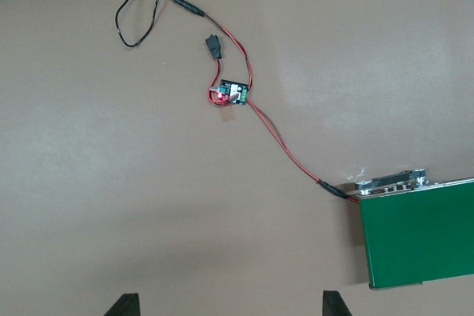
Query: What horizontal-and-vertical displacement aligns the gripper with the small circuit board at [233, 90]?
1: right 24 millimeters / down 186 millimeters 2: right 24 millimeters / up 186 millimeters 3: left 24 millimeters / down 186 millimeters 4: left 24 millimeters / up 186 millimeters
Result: 4
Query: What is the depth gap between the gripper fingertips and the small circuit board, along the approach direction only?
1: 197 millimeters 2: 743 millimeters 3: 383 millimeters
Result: 3
